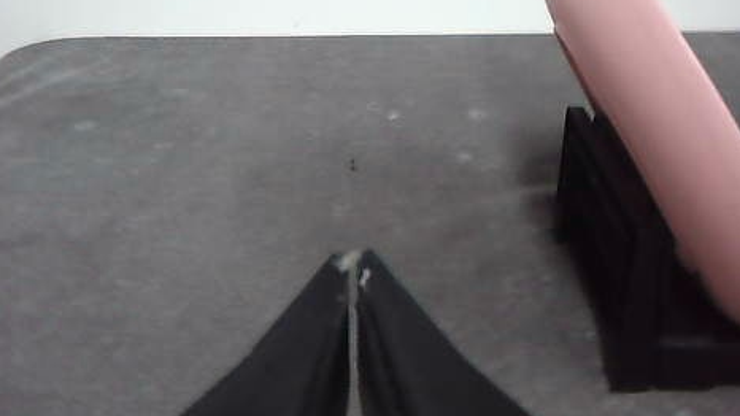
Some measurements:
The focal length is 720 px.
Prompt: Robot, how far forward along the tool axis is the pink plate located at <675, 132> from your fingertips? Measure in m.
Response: 0.111 m more.

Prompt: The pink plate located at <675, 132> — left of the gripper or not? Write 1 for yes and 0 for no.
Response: 0

